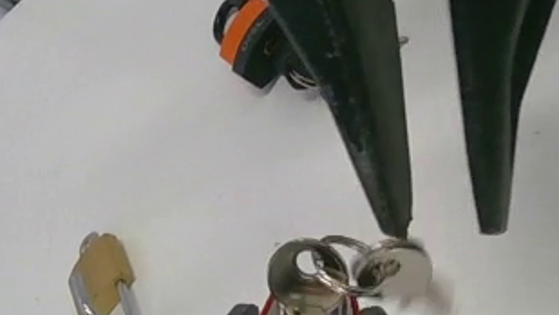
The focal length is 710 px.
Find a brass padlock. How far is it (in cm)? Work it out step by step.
Location: (100, 276)
Endpoints: (71, 286), (132, 281)
Apparent span = sqrt((132 - 71)^2 + (286 - 281)^2) = 61 px
Physical span ≈ 3.7 cm
Distance = focal length * physical span / apparent span = 710 * 3.7 / 61 = 43.1 cm
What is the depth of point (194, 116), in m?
0.453
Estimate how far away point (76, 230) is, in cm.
51.4
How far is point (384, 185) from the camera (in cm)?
14.3
